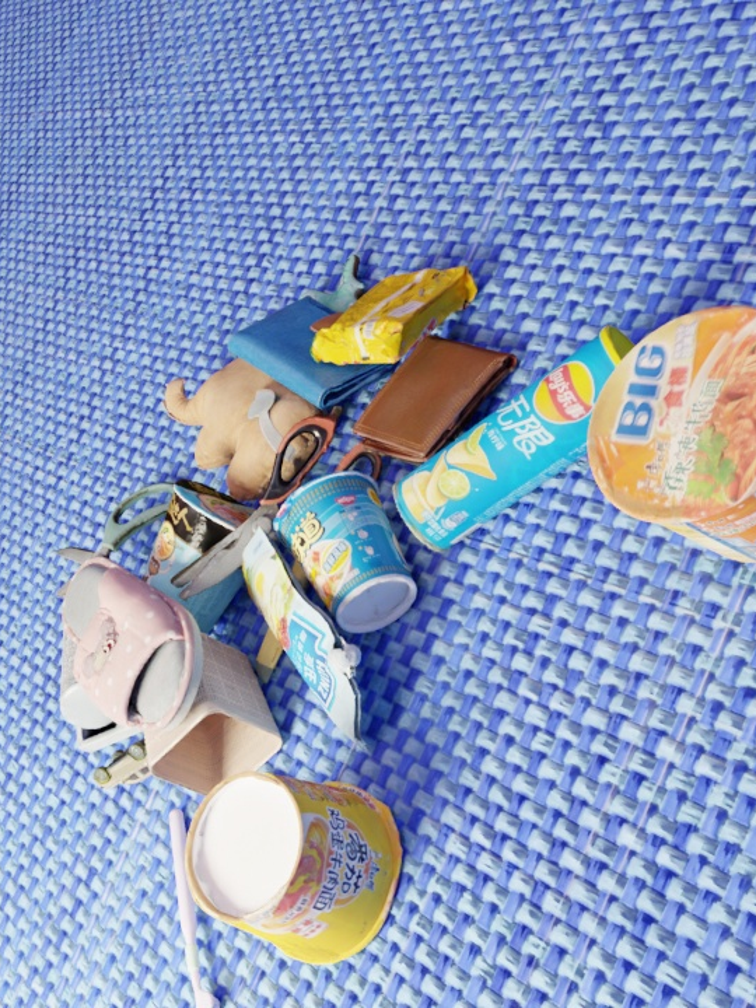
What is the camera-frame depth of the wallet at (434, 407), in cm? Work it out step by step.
Opposite edges: (476, 346), (381, 453)
Actual size across the line of sight ≈ 12.1 cm
Apparent size = √((476 − 381)² + (453 − 346)²) = 143 px
Focal length ≈ 1280 px
Depth = focal length × actual size / apparent size = 1280 × 12.1 / 143 = 108.3 cm
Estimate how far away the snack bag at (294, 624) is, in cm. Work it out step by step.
Opposite edges: (259, 531), (357, 745)
Actual size across the line of sight ≈ 19.4 cm
Apparent size = √((357 − 259)² + (745 − 531)²) = 235 px
Depth = focal length × actual size / apparent size = 1280 × 19.4 / 235 = 105.7 cm
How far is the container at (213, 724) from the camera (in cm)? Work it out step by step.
Opposite edges: (242, 652), (166, 781)
Actual size across the line of sight ≈ 13.0 cm
Apparent size = √((242 − 166)² + (781 − 652)²) = 150 px
Depth = focal length × actual size / apparent size = 1280 × 13.0 / 150 = 110.9 cm
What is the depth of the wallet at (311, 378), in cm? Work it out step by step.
Opposite edges: (227, 344), (392, 370)
Actual size across the line of sight ≈ 15.6 cm
Apparent size = √((392 − 227)² + (370 − 344)²) = 167 px
Depth = focal length × actual size / apparent size = 1280 × 15.6 / 167 = 119.6 cm
